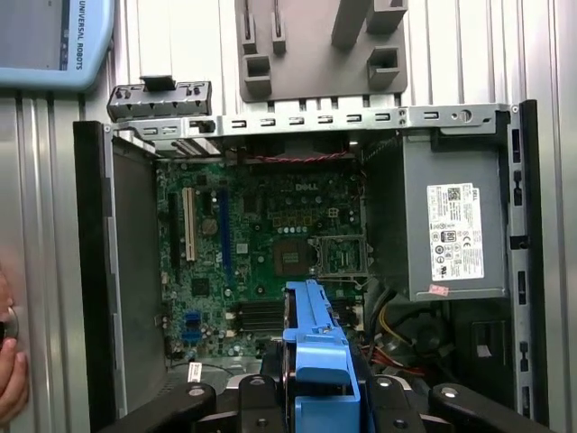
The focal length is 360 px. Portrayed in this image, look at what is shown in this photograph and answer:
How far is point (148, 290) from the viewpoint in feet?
1.282

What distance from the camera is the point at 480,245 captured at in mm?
287

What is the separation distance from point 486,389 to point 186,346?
1.077 ft

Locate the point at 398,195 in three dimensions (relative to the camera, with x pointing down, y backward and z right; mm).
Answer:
(-22, -307, 94)

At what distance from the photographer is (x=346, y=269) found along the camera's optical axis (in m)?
0.423

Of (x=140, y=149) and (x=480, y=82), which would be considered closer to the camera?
(x=140, y=149)

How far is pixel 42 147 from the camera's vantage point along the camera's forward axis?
442 mm

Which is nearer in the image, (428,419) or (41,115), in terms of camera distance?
(428,419)

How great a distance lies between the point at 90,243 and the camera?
271 mm

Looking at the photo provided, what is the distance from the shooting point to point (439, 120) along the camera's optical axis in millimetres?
272

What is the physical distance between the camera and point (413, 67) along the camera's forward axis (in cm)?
44.6

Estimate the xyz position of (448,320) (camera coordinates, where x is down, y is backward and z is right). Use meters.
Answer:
(0.122, -0.434, 0.196)

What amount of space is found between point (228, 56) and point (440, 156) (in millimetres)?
296

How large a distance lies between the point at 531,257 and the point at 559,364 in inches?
11.03

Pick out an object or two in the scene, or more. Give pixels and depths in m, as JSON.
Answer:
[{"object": "grey holder plate", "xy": [315, 54], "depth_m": 0.436}, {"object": "blue-edged control tablet", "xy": [54, 46], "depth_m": 0.410}]

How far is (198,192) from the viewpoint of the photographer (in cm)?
41.6

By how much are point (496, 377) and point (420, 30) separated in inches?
15.88

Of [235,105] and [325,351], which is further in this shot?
[235,105]
